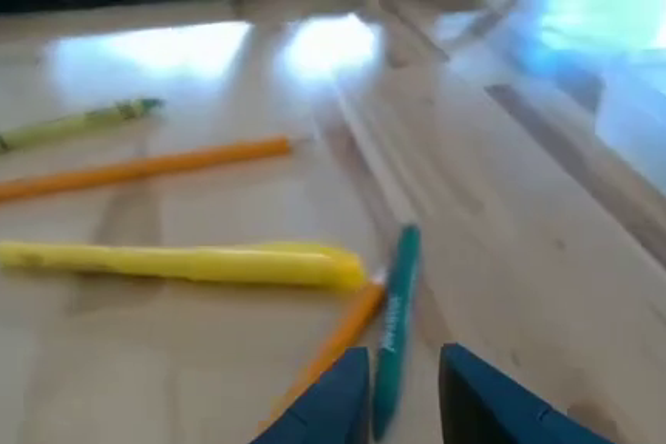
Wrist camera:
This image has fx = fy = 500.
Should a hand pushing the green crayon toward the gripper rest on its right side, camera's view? No.
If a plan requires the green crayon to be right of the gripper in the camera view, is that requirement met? No.
